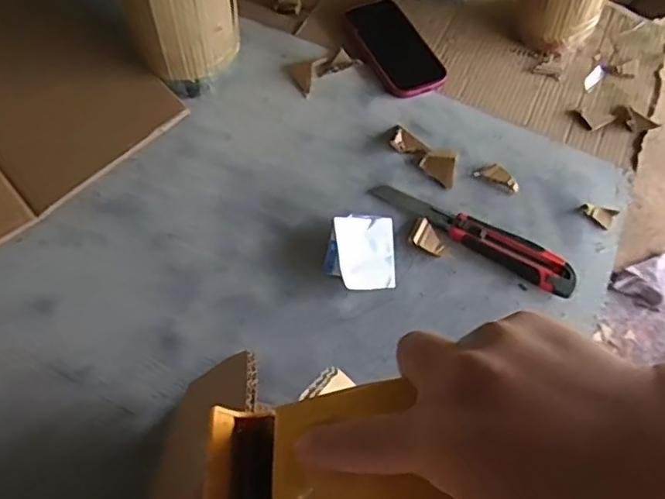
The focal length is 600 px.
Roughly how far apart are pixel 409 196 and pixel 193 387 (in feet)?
0.988

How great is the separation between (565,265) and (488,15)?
374mm

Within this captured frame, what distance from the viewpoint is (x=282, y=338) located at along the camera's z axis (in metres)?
0.577

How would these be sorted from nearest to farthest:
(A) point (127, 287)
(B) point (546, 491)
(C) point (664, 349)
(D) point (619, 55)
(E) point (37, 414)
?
(B) point (546, 491) < (E) point (37, 414) < (A) point (127, 287) < (D) point (619, 55) < (C) point (664, 349)

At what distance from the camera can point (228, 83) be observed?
71.8cm

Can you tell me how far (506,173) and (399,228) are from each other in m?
0.137

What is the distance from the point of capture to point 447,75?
72.7cm

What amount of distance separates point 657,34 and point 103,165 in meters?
0.711

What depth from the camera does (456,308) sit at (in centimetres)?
59.4

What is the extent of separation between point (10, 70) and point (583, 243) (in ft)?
2.234

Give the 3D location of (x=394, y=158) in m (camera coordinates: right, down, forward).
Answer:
(0.070, -0.103, 0.677)

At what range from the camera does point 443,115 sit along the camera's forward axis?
2.329 ft

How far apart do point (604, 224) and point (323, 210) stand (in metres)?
0.301

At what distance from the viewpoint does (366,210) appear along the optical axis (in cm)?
64.5

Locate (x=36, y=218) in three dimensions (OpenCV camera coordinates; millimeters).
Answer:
(-306, -32, 618)

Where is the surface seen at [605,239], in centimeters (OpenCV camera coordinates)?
(29.0, -1.0, 63.5)

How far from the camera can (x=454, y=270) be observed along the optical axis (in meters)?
0.610

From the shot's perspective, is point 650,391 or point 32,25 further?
point 32,25

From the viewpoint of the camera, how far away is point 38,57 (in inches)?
28.05

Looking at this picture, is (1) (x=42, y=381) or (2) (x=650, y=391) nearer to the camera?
(2) (x=650, y=391)

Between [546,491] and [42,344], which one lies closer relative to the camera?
[546,491]

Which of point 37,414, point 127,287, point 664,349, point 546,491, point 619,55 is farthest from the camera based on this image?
point 664,349

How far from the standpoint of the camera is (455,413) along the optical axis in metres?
0.190
